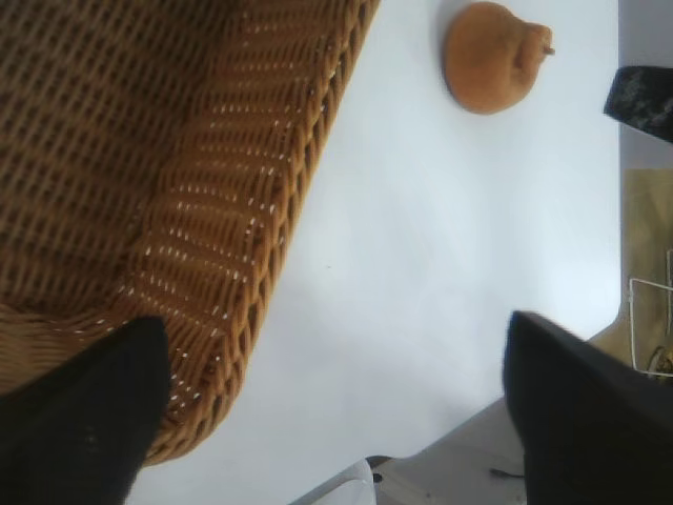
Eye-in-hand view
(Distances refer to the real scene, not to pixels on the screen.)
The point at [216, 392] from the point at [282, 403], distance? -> 0.153 m
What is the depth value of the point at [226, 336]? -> 0.211 m
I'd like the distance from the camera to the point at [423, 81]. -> 0.409 m
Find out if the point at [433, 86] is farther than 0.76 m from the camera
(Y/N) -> N
